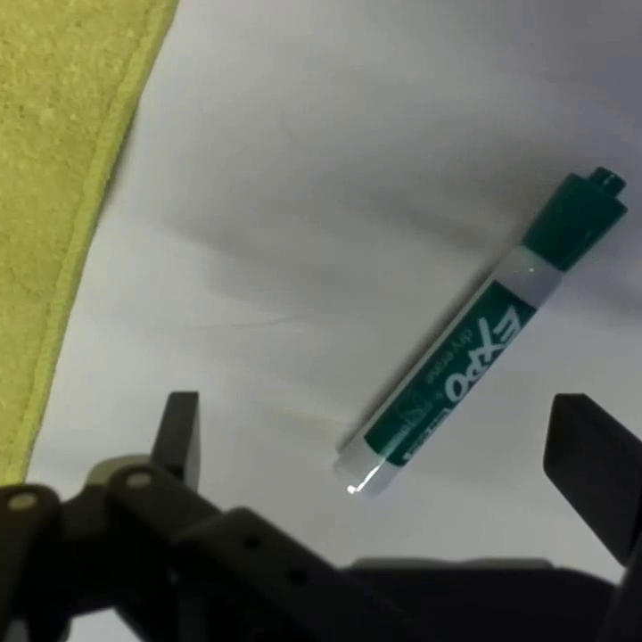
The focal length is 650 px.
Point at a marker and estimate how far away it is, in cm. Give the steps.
Location: (473, 343)
Edge pixels: (346, 482), (615, 173)
Span in pixels = sqrt((615 - 346)**2 + (482 - 173)**2) = 410 px
True span ~ 12.6 cm
Distance = focal length * true span / span in pixels = 650 * 12.6 / 410 = 20.0 cm
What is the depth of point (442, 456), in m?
0.227
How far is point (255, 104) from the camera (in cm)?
18.4
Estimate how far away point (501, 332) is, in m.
0.195
